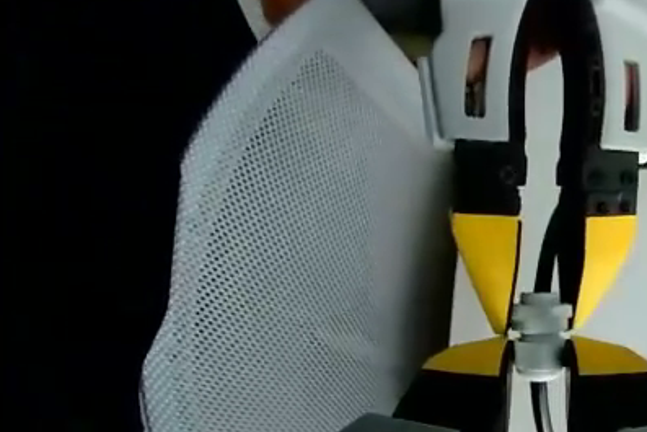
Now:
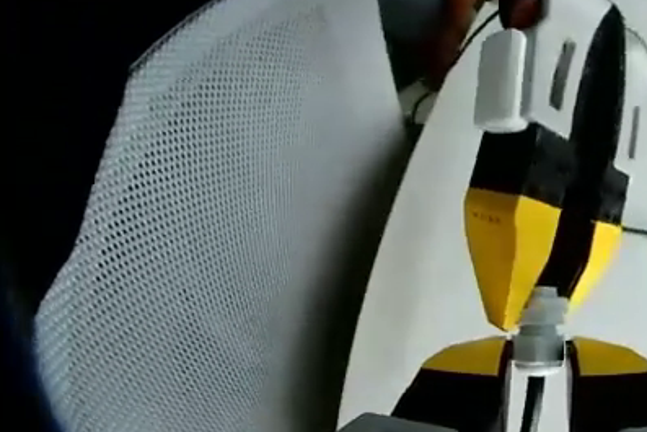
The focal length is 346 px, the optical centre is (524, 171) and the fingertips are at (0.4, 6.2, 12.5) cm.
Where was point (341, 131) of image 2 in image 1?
[391, 149]
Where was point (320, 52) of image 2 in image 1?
[341, 86]
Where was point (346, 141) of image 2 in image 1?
[400, 156]
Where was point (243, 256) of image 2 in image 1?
[333, 276]
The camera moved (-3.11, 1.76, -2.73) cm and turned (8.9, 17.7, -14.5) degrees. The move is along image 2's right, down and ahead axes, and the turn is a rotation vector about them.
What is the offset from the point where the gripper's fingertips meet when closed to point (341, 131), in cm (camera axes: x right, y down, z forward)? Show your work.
Match in image 1: (391, 149)
Lens distortion: too large to triangulate
Estimated depth: about 24.4 cm
Right of the camera: about -14.4 cm
Down from the camera: about -3.2 cm
From the fingertips = (right, down, depth) - fingertips = (-14.4, -3.2, 24.4) - (0.4, 6.2, 12.5) = (-14.8, -9.4, 11.9) cm
Would closing now pinch that exact spot? no
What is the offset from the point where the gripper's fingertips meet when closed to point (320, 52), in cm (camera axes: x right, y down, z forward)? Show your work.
Match in image 1: (341, 86)
Lens distortion: too large to triangulate
Estimated depth: about 20.0 cm
Right of the camera: about -14.2 cm
Down from the camera: about -8.3 cm
From the fingertips = (right, down, depth) - fingertips = (-14.2, -8.3, 20.0) - (0.4, 6.2, 12.5) = (-14.6, -14.5, 7.5) cm
Would closing now pinch that exact spot? no
